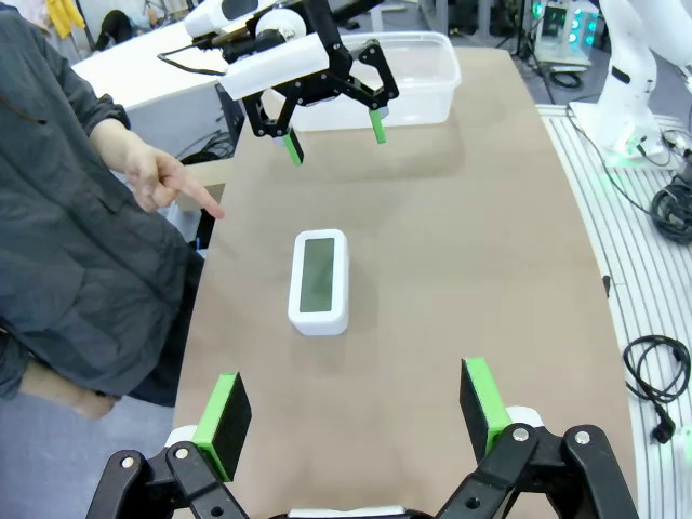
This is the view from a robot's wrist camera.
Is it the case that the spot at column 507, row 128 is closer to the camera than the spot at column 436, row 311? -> no
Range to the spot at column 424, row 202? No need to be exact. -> 593 millimetres from the camera.
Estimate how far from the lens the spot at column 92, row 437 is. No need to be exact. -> Estimated at 1398 millimetres.
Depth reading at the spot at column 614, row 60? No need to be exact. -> That's 619 millimetres.
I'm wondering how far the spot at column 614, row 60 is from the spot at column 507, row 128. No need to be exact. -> I get 333 millimetres.
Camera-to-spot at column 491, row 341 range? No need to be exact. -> It's 469 millimetres away.
